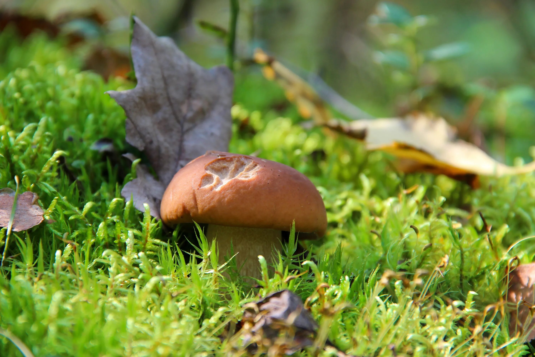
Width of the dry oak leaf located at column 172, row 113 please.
5.7 cm
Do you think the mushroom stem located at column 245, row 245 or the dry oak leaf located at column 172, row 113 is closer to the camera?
the mushroom stem
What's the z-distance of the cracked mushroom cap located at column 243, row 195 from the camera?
16.9 cm
